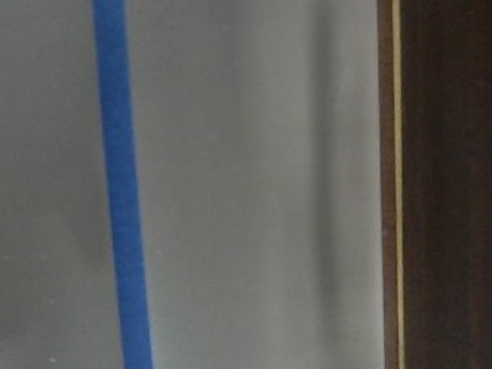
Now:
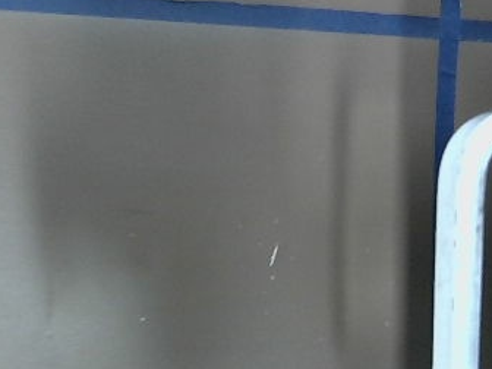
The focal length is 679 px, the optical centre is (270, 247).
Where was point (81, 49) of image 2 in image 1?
out of view
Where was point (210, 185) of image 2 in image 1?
out of view
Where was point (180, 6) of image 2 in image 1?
out of view
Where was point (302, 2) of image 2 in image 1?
out of view
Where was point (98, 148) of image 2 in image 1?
out of view
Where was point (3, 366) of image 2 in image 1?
out of view
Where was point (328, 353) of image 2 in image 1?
out of view
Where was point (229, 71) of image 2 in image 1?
out of view
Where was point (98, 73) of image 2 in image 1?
out of view
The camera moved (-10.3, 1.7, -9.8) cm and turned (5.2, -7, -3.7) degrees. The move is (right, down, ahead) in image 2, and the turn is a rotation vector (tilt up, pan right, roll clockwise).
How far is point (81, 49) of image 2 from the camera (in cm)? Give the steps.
Match in image 1: out of view, so can't triangulate
Depth ≈ 28.0 cm
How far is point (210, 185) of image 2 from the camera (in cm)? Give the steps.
Match in image 1: out of view, so can't triangulate
Depth ≈ 29.8 cm
